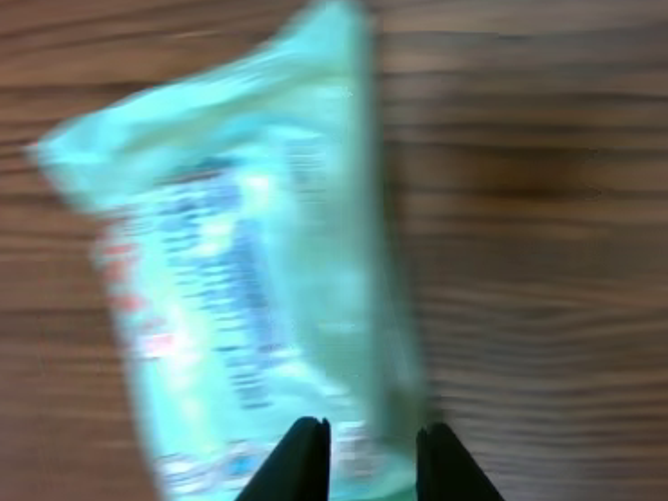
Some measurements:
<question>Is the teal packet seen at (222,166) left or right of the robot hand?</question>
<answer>Left.</answer>
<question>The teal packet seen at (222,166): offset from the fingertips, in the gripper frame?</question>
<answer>3.7 cm left, then 2.9 cm up, then 5.9 cm forward.</answer>
